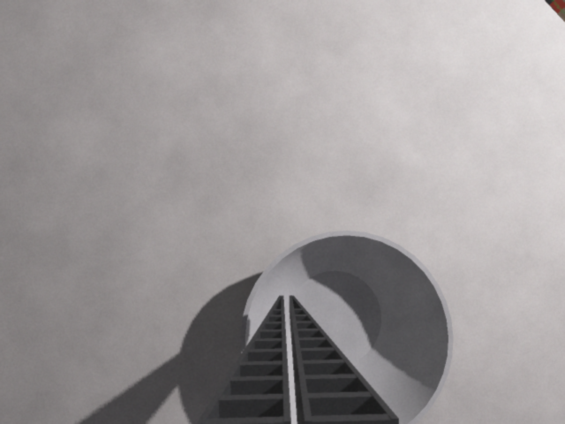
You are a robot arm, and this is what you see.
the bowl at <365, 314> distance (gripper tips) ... 84 millimeters.
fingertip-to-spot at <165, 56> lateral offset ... Left: 92 millimeters.
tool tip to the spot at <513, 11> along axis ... 94 millimeters.
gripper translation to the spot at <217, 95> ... Left: 52 millimeters, up: 133 millimeters, forward: 81 millimeters.
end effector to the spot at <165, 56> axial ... 86 millimeters.
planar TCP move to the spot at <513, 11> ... Right: 186 millimeters, up: 203 millimeters.
